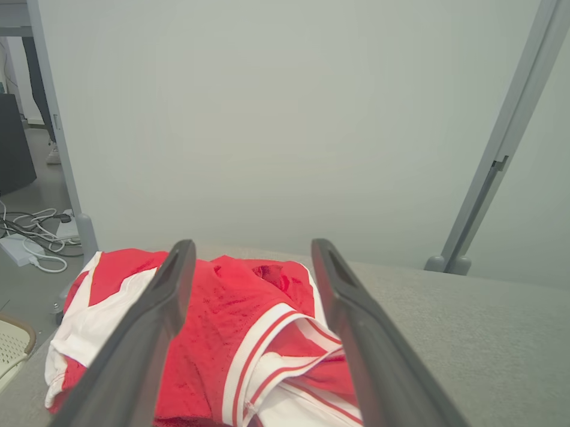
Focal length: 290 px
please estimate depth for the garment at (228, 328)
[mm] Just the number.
213

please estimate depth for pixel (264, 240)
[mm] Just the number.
743

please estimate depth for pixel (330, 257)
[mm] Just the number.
96

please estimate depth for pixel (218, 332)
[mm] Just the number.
213

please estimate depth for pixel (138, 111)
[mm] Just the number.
623

